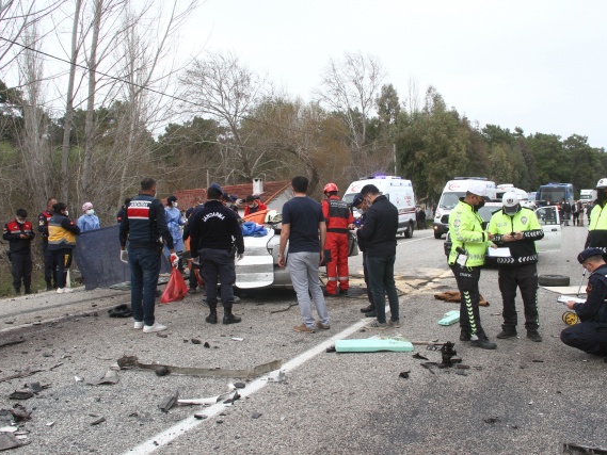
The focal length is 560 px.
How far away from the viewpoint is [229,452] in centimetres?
354

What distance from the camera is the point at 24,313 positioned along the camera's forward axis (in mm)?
8687

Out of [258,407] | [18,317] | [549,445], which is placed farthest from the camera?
[18,317]

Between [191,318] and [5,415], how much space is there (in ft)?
12.0

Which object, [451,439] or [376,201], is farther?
[376,201]

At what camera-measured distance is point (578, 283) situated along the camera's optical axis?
35.0 ft

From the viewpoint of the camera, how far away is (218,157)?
42509 mm

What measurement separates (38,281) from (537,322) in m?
11.8

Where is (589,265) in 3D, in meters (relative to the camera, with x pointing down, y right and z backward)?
(0.38, 2.86, -5.54)

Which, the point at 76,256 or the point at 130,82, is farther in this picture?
the point at 130,82

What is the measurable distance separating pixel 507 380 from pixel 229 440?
2.56m

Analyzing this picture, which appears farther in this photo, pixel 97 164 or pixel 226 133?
pixel 226 133

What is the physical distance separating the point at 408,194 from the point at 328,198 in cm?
1691

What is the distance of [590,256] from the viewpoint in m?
5.51

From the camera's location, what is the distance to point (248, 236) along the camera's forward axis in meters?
9.06

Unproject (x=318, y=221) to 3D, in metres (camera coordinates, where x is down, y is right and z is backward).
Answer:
(-0.08, 0.19, -6.89)

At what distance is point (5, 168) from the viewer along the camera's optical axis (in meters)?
15.6

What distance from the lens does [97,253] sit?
1044cm

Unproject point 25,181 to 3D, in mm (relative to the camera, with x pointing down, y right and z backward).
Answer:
(-1349, -8184, -16447)

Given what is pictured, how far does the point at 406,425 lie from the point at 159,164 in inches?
728

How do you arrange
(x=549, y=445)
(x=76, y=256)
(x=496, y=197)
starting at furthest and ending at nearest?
(x=496, y=197)
(x=76, y=256)
(x=549, y=445)

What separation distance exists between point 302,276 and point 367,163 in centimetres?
4258

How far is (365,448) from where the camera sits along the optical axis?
357cm
